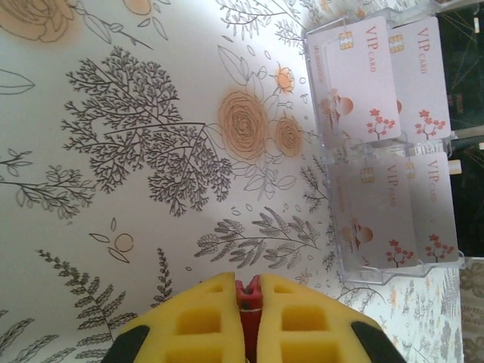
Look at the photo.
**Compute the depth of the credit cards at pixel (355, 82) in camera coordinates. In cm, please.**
21.4 centimetres

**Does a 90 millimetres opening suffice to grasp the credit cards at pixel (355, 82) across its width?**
yes

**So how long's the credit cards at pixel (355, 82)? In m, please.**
0.090 metres

